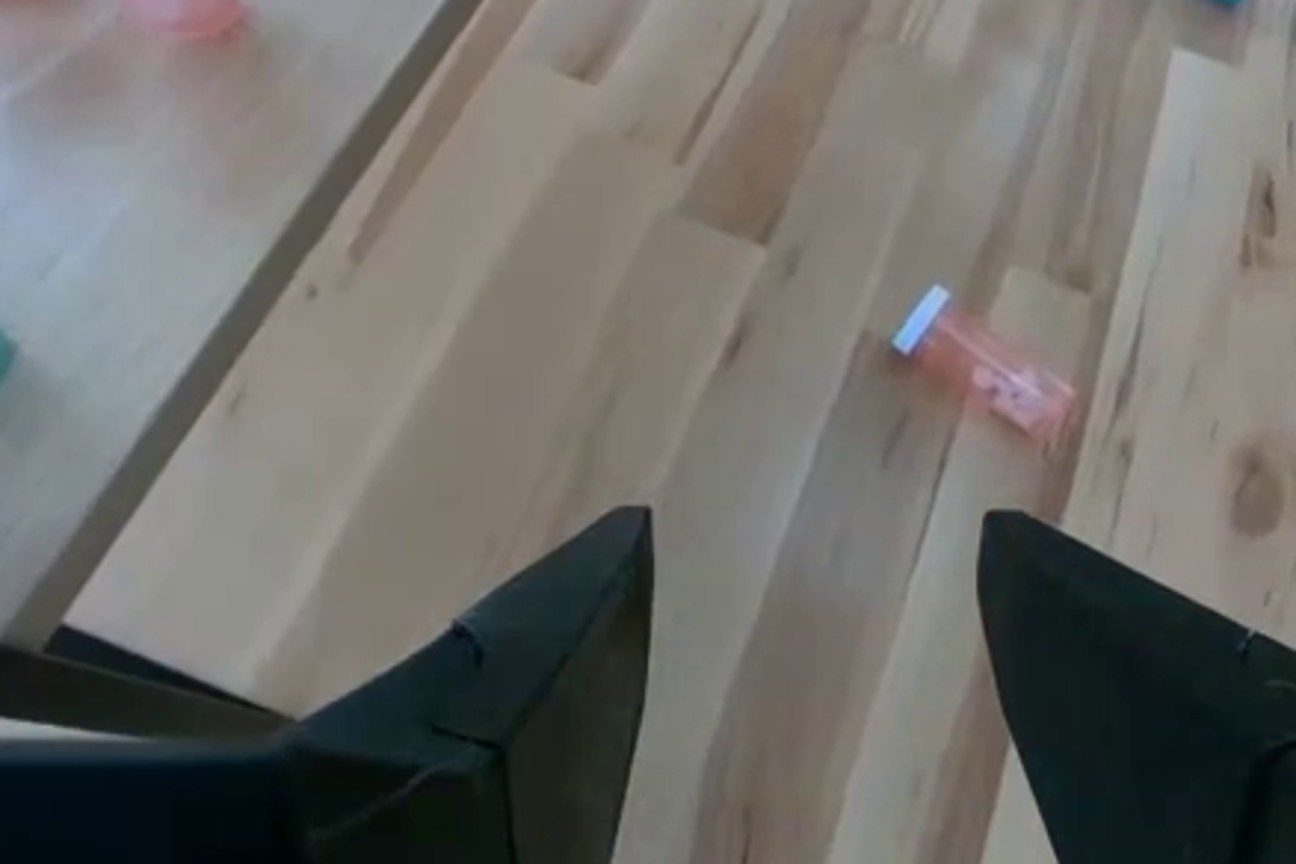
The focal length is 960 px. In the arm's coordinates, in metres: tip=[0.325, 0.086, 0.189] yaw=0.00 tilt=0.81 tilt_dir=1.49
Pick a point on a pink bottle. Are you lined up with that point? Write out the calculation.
Pink bottle: pixel (948, 335)
Where the gripper would land if lowered straight down: (730, 744)
Gap right in the image ≈ 0.076 m
Gap up in the image ≈ 0.136 m
Image right, in the arm's axes = (cos(yaw), sin(yaw)) = (cos(0.00), sin(0.00)) = (1.000, 0.000)
Image up, in the arm's axes = (-sin(yaw), cos(yaw)) = (0.000, 1.000)
Move = gap right * image right + gap up * image up = 0.076 * (1.000, 0.000) + 0.136 * (0.000, 1.000) = (0.076, 0.136) m
New position = tip + move = (0.325, 0.086) + (0.076, 0.136) = (0.401, 0.222) m
Distance to move = sqrt(0.076^2 + 0.136^2) = 0.156 m
Lined up (within 0.02 m)? 0.156 >= 0.02, so no
